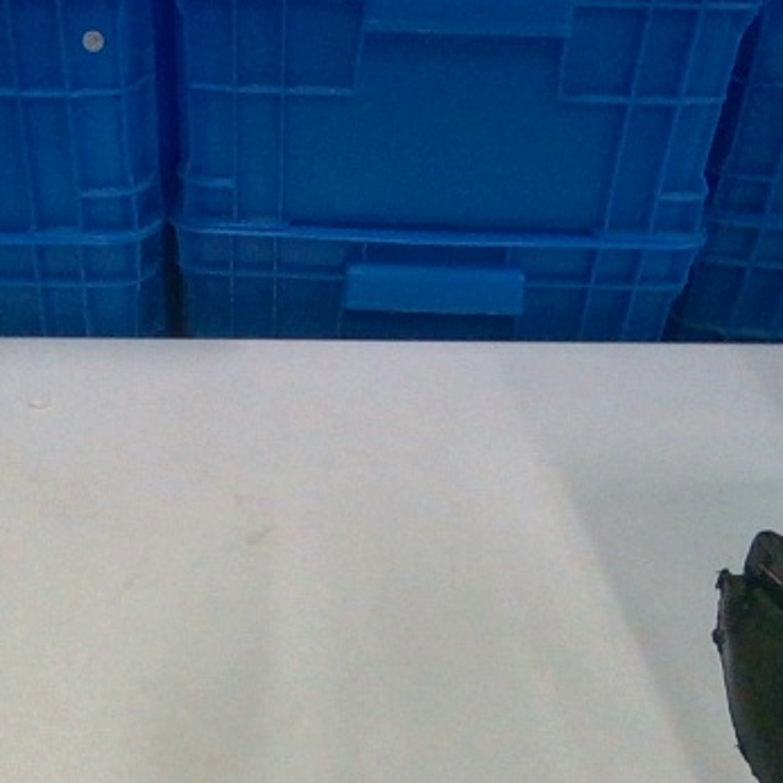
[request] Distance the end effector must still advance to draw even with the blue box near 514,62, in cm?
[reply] Close to 42.6 cm.
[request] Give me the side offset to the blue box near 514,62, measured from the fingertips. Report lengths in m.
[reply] 0.119 m right, more or less.
